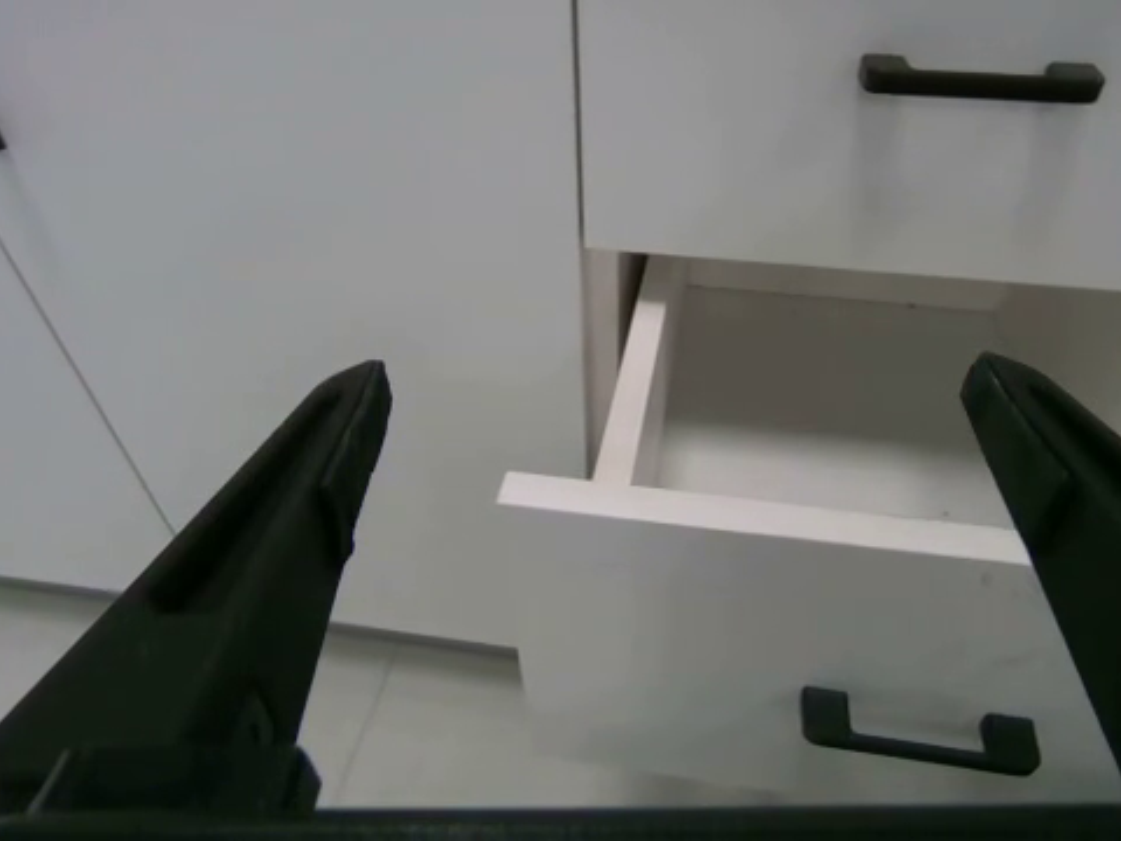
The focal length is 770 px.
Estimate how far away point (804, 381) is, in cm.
60.8
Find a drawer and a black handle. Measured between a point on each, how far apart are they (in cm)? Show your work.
Drawer: at (820, 631), depth: about 32.3 cm
Black handle: at (982, 80), depth: about 32.9 cm
Difference in the image plane: about 24.8 cm
Depth difference = 32.9 - 32.3 = 0.6 cm
Straight-line distance = sqrt(difference in the image plane^2 + depth difference^2) = sqrt(24.8^2 + 0.6^2) = 24.8 cm
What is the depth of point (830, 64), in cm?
35.1
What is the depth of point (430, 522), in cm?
59.7
